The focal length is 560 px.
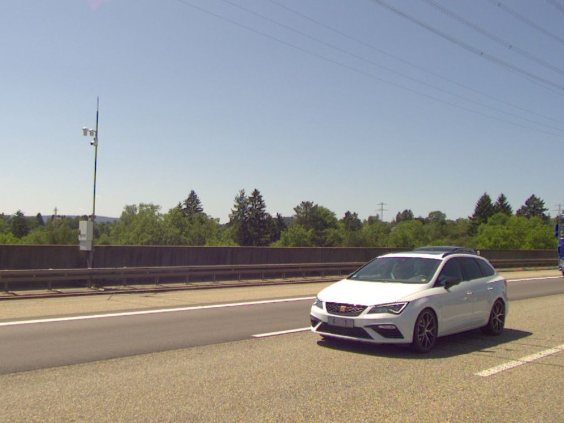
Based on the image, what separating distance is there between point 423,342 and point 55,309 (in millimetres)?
8042

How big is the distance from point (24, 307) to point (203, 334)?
5.85m

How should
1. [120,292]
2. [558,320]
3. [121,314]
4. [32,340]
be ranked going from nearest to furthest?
[32,340] → [121,314] → [558,320] → [120,292]

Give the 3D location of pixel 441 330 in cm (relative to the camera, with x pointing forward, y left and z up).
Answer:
(872, -230, -169)

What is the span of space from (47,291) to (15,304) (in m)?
2.43

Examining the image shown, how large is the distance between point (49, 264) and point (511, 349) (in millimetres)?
13059

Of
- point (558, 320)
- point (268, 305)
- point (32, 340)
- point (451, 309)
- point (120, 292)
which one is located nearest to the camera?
point (32, 340)

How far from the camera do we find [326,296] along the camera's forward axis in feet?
28.9

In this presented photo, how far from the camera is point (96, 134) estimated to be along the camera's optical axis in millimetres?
17704

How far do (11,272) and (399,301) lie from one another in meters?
10.9

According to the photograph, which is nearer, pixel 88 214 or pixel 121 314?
pixel 121 314

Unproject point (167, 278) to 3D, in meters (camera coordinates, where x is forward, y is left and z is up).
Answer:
(20.11, 4.18, -2.35)

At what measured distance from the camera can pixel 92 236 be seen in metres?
17.3

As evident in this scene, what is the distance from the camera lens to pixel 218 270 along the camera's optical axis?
2044 centimetres

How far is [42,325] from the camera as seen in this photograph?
9.75 meters

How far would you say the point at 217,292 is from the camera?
18.0 meters

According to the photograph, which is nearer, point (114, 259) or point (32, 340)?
point (32, 340)

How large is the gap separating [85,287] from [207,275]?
596 centimetres

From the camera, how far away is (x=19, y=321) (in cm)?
1040

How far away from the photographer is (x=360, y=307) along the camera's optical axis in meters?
8.37

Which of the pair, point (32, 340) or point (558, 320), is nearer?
point (32, 340)

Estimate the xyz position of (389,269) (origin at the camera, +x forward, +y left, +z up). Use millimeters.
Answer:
(10632, -1911, -1012)

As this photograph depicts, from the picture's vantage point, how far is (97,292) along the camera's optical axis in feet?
52.2
